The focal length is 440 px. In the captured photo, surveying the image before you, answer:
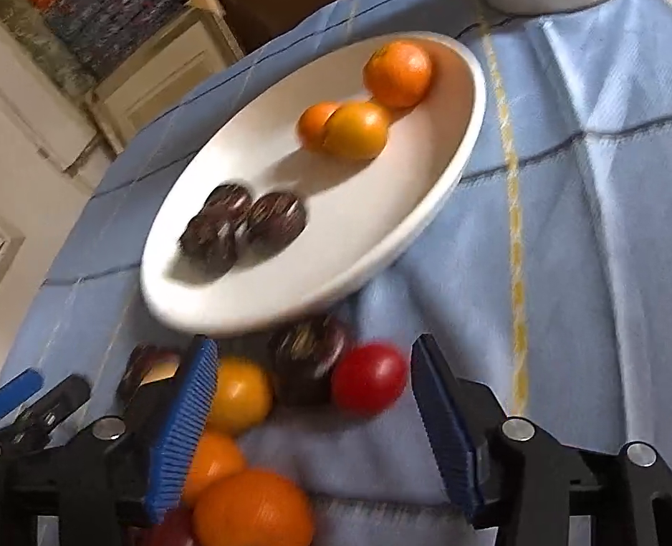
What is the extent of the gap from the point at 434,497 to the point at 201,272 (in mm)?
206

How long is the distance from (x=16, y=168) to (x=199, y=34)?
757 millimetres

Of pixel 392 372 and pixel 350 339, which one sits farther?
pixel 350 339

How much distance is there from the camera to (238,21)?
1079 mm

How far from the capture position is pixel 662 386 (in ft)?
0.385

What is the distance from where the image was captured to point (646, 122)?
0.173m

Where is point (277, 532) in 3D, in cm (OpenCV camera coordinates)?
(-1.9, 9.2, 13.6)

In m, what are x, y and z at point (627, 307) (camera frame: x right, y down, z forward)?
(0.110, 0.016, 0.140)

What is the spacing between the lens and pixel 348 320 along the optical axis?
0.700 feet

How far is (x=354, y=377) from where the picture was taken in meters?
0.167

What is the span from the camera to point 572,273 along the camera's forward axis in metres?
0.163

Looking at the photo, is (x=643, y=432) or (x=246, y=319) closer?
(x=643, y=432)

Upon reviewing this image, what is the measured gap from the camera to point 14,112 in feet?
3.693

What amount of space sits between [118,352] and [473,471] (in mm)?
317

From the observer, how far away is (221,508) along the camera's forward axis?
139 mm

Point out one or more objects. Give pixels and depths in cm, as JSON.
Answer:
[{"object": "white plate", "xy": [385, 216], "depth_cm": 23.4}, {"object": "dark fruit", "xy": [309, 360], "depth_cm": 18.8}, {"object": "red tomato", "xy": [371, 377], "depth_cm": 16.5}]

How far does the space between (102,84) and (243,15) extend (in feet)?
2.003
